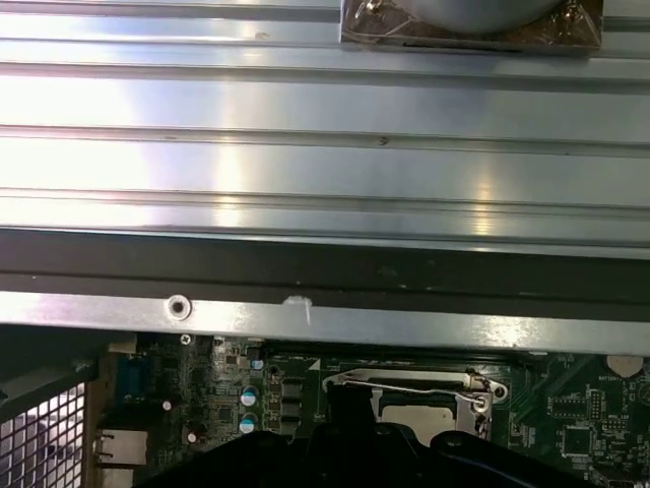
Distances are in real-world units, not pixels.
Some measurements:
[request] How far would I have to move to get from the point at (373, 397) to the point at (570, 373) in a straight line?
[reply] Best guess: 11.2cm.
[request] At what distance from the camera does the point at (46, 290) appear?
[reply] 7.8cm.
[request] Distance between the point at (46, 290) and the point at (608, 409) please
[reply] Around 27.2cm, point to point.
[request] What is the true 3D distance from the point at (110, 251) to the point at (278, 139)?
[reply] It's about 18.5cm.
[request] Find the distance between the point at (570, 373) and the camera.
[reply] The point at (570, 373) sits about 22.4cm away.
